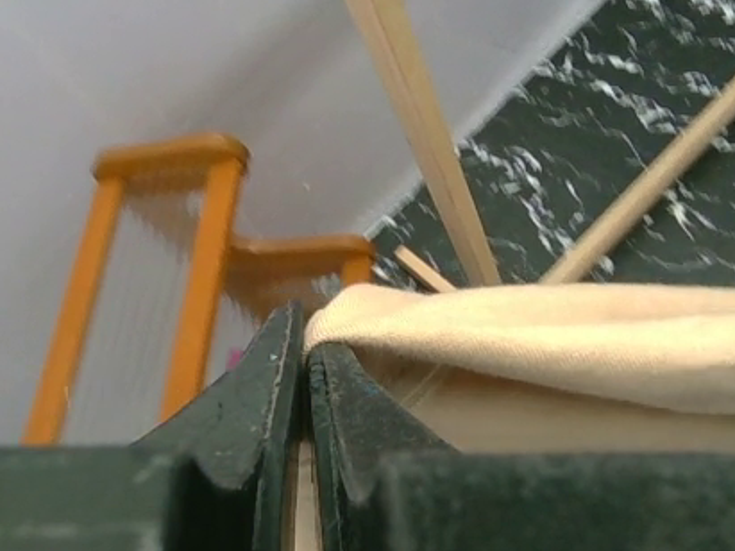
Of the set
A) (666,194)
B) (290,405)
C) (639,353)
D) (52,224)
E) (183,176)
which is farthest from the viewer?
(666,194)

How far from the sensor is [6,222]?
471 mm

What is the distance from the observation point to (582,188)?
0.668 meters

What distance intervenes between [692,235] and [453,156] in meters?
0.345

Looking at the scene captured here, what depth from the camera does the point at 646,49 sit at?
2.341 ft

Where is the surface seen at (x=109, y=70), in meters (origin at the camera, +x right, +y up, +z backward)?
(-0.176, 0.140, -0.462)

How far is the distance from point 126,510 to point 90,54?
1.559 feet

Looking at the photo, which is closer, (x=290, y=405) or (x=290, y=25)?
(x=290, y=405)

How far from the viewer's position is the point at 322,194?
26.25 inches

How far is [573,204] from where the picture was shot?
2.180ft

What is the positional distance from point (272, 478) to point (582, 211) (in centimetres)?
62.6

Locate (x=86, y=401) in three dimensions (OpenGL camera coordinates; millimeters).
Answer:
(-155, -70, -380)

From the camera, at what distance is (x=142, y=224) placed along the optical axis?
0.437 m

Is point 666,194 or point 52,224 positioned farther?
point 666,194

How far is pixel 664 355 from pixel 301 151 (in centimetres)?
48.7

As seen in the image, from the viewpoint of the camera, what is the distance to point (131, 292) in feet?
1.343

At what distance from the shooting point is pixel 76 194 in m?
0.495

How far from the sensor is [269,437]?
8.3 centimetres

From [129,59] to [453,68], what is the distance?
0.339m

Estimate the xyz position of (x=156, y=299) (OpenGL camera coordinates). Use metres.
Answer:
(-0.124, -0.014, -0.405)

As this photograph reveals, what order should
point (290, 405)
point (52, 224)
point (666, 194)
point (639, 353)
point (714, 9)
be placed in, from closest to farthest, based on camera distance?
point (290, 405) < point (639, 353) < point (52, 224) < point (666, 194) < point (714, 9)

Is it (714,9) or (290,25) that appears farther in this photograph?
(714,9)
